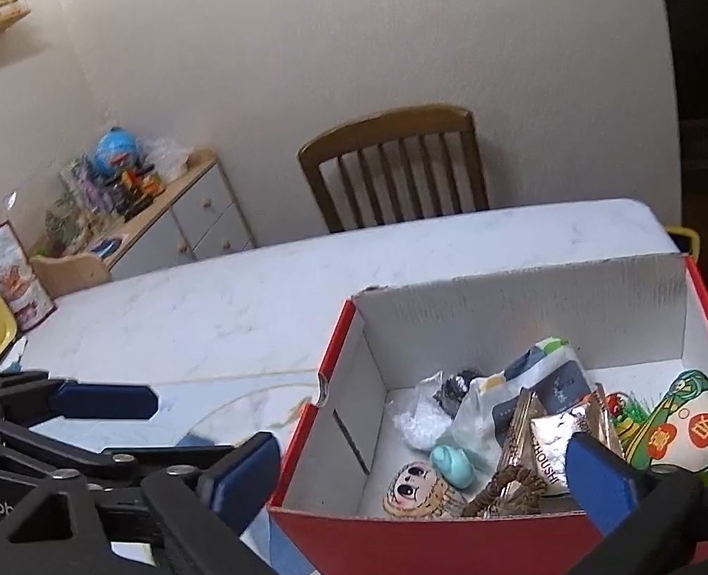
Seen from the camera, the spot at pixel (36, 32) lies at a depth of 1223 mm.
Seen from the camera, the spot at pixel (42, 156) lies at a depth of 1252 mm.
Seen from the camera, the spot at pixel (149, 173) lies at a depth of 1341 mm.
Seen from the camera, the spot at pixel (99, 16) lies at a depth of 1308 mm.
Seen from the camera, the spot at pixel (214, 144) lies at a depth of 1484 mm.
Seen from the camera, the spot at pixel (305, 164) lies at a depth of 1317 mm.
